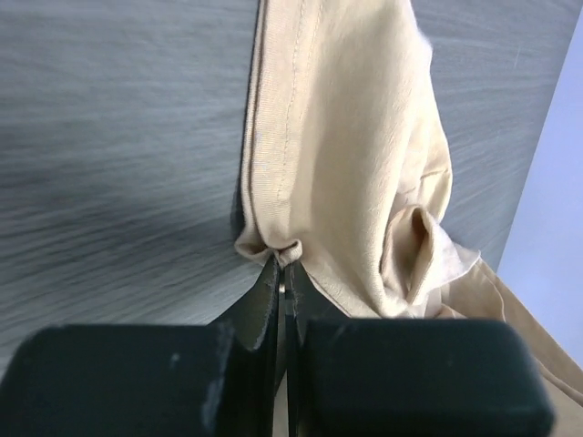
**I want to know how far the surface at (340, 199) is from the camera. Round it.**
15 cm

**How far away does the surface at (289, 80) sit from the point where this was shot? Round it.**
13 cm

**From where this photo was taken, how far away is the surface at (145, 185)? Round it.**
11 cm

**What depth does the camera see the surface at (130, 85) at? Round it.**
10 cm

